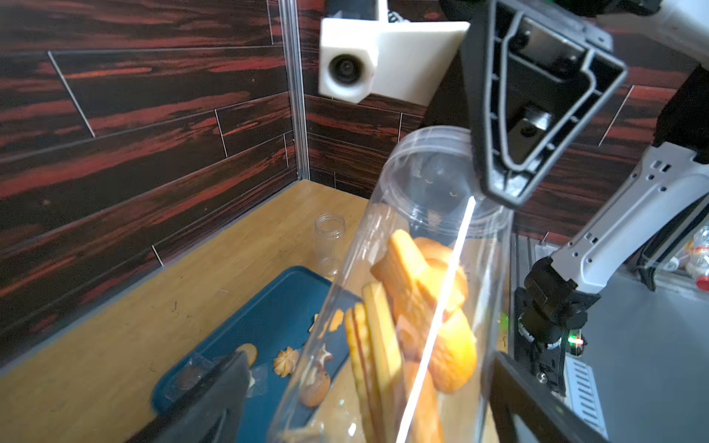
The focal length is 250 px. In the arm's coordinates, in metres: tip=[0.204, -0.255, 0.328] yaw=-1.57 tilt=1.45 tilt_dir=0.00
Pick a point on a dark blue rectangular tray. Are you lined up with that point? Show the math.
Dark blue rectangular tray: pixel (271, 322)
Spot straight below the gripper: below the picture
Gap right in the picture ≈ -0.158 m
Gap up in the picture ≈ 0.237 m
Picture right, in the arm's axes = (cos(yaw), sin(yaw)) = (cos(-1.57), sin(-1.57)) = (0.001, -1.000)
Picture up, in the arm's axes = (-sin(yaw), cos(yaw)) = (1.000, 0.001)
Move = gap right * picture right + gap up * picture up = -0.158 * (0.001, -1.000) + 0.237 * (1.000, 0.001) = (0.237, 0.158) m
Goal = tip + move = (0.204, -0.255) + (0.237, 0.158) = (0.441, -0.097) m
Distance to move = sqrt(0.237^2 + 0.158^2) = 0.285 m
Lined up (within 0.02 m)? 0.285 >= 0.02, so no
